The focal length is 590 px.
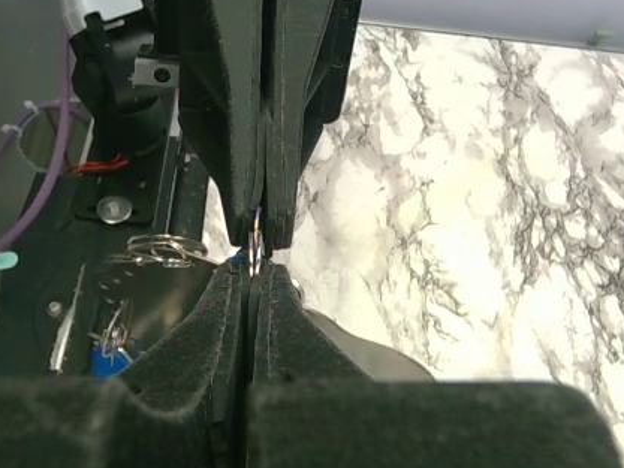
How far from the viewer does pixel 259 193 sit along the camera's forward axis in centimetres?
15.4

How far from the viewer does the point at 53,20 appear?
0.641 m

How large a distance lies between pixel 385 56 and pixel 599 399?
0.701m

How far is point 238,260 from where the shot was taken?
14.2 cm

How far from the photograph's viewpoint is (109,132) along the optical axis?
514 millimetres

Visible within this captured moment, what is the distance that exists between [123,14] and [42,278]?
219mm

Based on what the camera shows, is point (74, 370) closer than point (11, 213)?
Yes

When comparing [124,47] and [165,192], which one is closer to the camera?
[124,47]

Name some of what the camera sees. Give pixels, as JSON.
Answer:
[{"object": "ring", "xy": [252, 238]}, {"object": "blue key", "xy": [106, 358]}]

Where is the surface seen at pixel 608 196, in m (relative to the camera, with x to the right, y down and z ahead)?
(0.307, -0.039, 0.618)

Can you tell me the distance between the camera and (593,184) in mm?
624

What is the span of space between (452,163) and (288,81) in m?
0.478

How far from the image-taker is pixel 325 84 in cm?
20.8

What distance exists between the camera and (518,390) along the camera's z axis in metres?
0.034

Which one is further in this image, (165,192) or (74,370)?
(165,192)

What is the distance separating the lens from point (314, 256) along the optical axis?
52.1cm

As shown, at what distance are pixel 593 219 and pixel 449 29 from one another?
348 mm

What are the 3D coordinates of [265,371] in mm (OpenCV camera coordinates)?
(-6, 18, 77)
